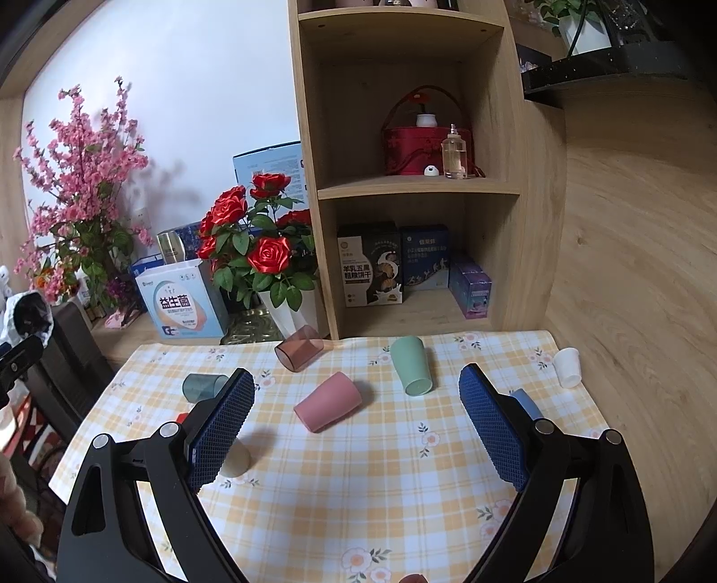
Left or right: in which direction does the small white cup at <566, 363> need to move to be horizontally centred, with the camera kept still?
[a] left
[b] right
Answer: a
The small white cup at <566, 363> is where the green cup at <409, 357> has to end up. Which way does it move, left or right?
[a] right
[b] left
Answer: a
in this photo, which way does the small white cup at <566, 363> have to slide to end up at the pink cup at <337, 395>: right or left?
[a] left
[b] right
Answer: a
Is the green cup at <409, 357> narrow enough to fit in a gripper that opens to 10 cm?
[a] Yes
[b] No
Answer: a
